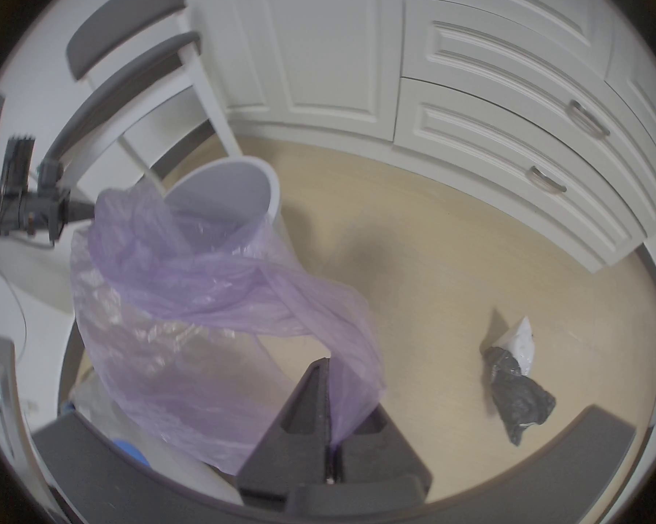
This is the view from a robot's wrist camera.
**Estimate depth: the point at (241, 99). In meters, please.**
0.549 meters

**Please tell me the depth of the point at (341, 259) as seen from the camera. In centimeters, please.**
40.9 centimeters

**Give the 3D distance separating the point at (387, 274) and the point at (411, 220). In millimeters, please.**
160 millimeters

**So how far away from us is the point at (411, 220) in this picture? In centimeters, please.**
43.2 centimeters

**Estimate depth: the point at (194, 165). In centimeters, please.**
71.3 centimeters

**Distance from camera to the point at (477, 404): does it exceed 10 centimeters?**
yes

